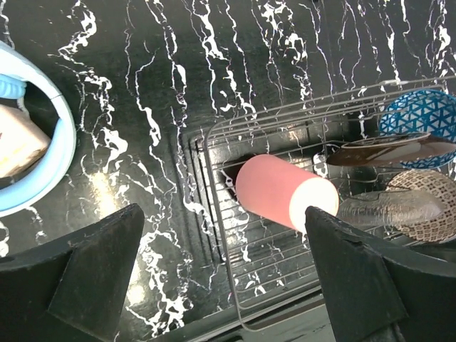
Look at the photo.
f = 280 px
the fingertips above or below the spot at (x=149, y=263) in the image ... Above
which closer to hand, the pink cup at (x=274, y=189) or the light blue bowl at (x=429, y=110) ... The pink cup
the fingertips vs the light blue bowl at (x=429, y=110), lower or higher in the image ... Lower
